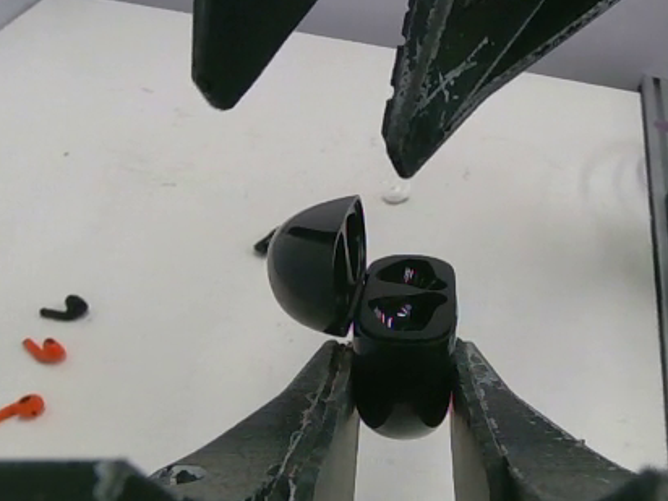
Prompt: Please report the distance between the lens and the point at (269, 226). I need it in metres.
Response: Close to 0.528 m.

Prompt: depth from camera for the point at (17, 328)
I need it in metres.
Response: I'd say 0.458 m.

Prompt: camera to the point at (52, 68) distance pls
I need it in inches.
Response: It's roughly 27.3 in from the lens.

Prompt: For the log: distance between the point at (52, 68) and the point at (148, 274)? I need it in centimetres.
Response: The distance is about 32.5 cm.

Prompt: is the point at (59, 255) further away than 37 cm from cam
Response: yes

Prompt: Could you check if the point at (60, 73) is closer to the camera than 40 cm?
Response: no

